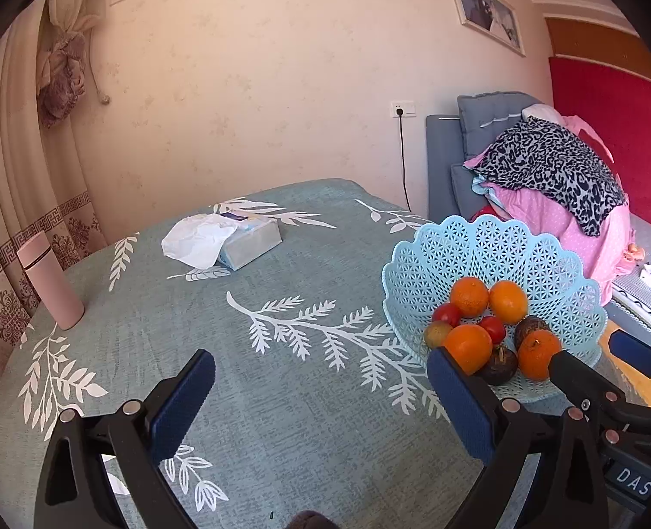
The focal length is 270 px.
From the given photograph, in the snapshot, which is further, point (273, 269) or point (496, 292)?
point (273, 269)

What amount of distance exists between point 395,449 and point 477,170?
143.1 cm

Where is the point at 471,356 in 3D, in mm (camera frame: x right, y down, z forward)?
(98, 60, 151)

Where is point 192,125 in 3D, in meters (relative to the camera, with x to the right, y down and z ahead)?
(-0.521, -0.560, 0.857)

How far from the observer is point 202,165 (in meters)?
0.949

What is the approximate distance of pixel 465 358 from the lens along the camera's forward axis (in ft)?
0.497

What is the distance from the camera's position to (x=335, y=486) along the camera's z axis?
0.127m

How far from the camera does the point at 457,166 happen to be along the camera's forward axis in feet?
4.123

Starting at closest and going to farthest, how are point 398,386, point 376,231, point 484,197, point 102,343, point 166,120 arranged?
1. point 398,386
2. point 102,343
3. point 376,231
4. point 166,120
5. point 484,197

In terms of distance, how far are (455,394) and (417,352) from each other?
0.262 feet

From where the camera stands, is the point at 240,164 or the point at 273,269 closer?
the point at 273,269

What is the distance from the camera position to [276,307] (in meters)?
0.280

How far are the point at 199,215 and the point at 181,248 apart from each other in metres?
0.068

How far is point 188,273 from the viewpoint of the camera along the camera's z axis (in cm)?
35.8

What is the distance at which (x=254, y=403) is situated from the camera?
18.7 centimetres

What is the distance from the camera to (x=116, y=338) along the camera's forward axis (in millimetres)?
252

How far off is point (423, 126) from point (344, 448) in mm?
1583

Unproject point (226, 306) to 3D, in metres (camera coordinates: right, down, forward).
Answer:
(-0.114, 0.048, 0.289)

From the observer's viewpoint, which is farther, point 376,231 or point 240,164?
point 240,164

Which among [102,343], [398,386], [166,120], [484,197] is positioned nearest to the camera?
[398,386]

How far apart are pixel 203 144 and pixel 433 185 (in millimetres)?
1248

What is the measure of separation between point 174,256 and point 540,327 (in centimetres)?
45.1

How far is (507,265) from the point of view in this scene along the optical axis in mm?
250
